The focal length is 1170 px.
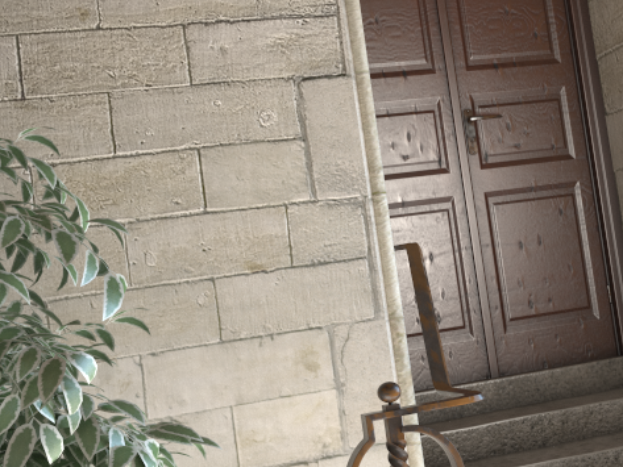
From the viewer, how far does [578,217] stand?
3.98 metres

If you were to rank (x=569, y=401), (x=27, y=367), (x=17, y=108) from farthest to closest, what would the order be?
1. (x=569, y=401)
2. (x=17, y=108)
3. (x=27, y=367)

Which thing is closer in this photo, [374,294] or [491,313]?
[374,294]

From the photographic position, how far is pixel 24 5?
244cm

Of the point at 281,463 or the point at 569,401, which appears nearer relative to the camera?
the point at 281,463

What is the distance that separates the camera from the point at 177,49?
8.20 ft

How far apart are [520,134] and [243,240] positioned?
1726 millimetres

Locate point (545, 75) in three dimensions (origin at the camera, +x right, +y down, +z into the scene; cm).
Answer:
(81, -55, 398)

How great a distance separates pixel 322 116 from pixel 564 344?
1720 mm

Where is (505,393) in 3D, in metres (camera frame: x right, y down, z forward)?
(0.63, 0.53, 3.79)

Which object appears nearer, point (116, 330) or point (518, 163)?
point (116, 330)

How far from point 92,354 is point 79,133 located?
2.15 feet

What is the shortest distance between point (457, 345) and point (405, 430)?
1.67 meters

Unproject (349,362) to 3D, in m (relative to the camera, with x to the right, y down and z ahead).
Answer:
(0.08, 0.28, 2.53)

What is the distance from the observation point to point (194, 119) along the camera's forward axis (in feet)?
8.19

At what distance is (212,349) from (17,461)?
3.09 ft

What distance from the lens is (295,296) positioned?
2.51 m

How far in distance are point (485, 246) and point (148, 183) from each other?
170cm

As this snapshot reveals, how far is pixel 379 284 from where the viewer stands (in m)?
2.56

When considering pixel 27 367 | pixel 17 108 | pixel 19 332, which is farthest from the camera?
pixel 17 108

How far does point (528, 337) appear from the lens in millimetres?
3893

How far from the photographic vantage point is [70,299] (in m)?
2.41

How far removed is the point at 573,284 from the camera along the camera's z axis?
3.95 metres
